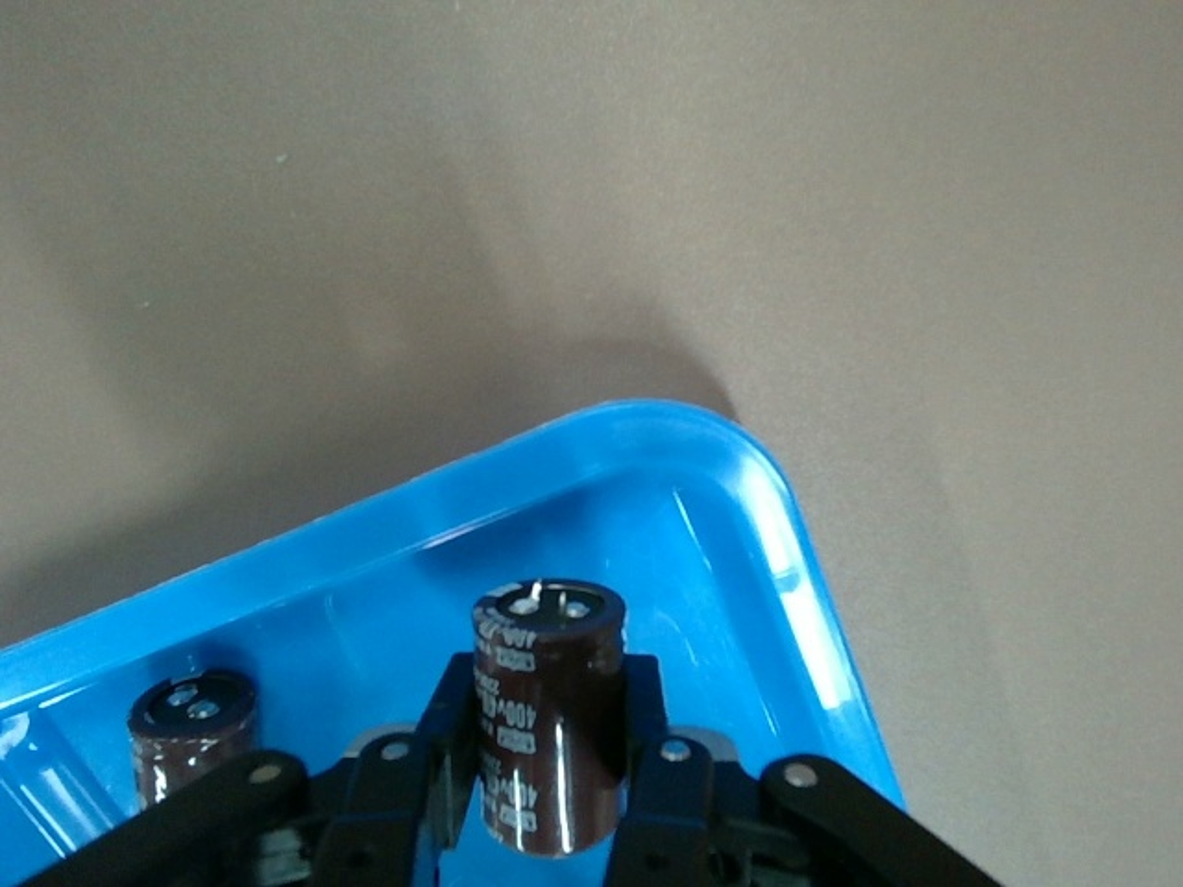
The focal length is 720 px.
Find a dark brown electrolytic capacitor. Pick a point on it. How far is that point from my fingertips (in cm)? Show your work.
Where the fingertips would meet: at (552, 722), depth ≈ 16.4 cm
Dark brown electrolytic capacitor: at (551, 712), depth ≈ 12.9 cm
Ahead = object depth - fingertip depth = 12.9 - 16.4 = -3.5 cm
Right of the fingertips ≈ 0.2 cm
Down from the fingertips ≈ -1.5 cm
Total distance = √(ahead² + right² + down²) = √((-3.5)² + 0.2² + (-1.5)²) = 3.8 cm
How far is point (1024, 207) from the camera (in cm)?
16.8
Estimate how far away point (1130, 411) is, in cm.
18.2
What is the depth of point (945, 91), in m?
0.161
